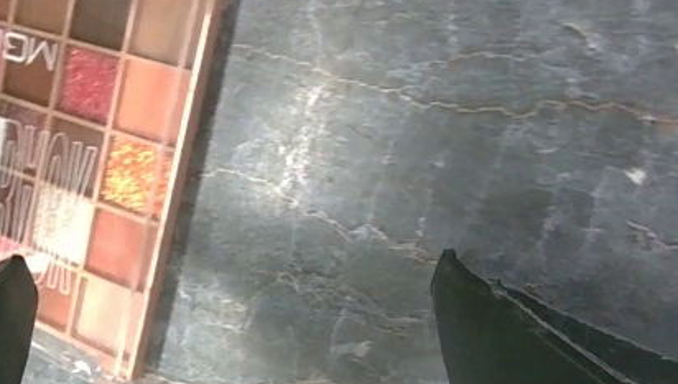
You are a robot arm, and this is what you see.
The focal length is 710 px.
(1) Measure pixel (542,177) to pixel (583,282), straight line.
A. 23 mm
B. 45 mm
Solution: A
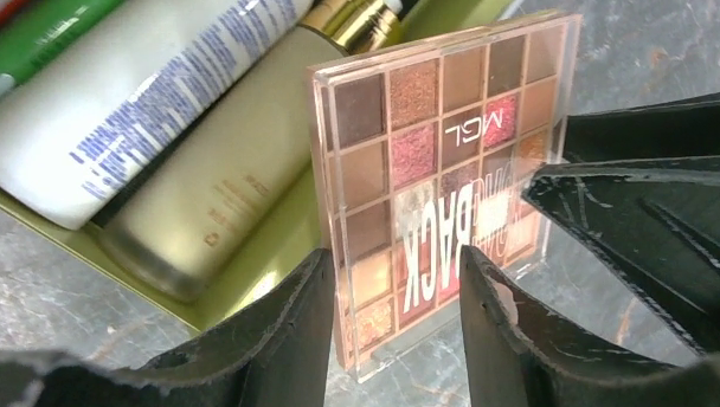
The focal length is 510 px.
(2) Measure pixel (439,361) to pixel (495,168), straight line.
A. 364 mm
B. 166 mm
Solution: B
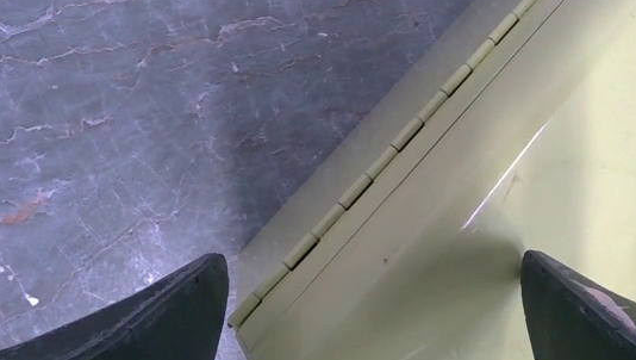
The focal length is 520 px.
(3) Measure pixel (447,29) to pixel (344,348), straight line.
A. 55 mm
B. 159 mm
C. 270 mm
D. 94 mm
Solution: C
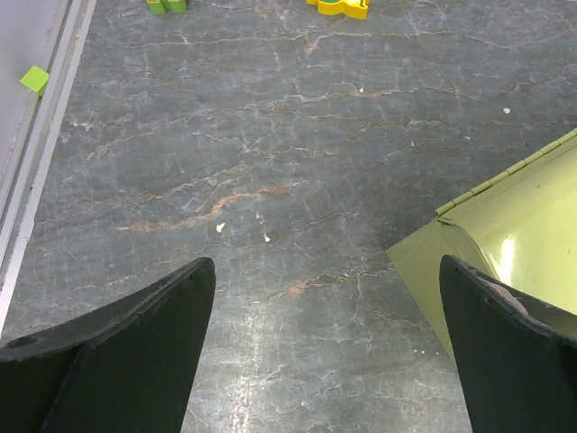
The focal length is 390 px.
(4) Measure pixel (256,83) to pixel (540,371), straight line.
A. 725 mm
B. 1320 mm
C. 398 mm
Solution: C
